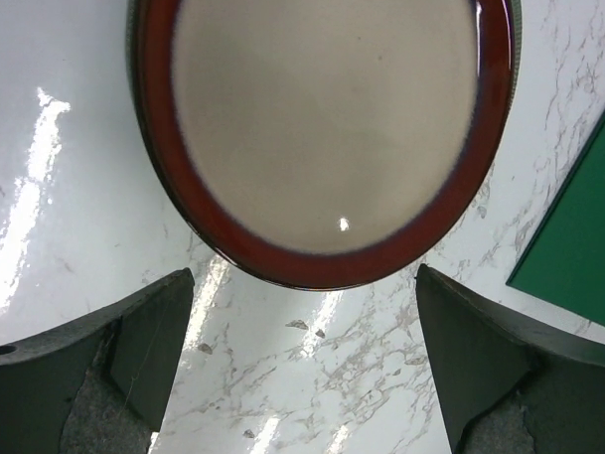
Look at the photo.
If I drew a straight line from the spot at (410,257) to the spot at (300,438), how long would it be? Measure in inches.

7.0 inches

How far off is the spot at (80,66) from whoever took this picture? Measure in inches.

6.7 inches

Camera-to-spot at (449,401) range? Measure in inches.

4.5 inches

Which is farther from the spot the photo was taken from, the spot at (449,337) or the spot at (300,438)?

the spot at (300,438)

